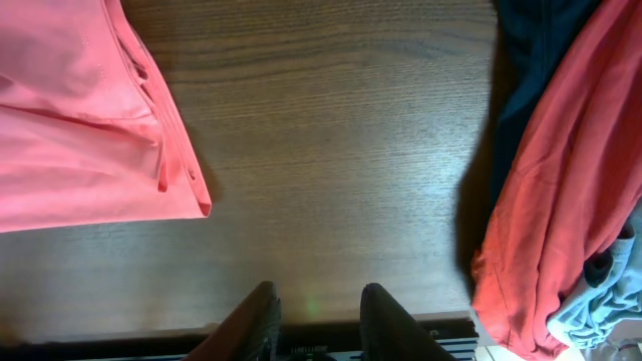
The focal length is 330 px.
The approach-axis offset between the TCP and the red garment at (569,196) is 5.2 in.
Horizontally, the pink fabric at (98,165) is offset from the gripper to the left.
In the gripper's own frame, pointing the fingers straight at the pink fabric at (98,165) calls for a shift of 7.2 in to the left and 1.2 in down.
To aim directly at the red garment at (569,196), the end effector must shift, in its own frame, down.
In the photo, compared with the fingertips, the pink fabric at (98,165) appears higher.
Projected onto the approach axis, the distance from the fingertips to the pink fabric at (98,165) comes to 6.9 in.
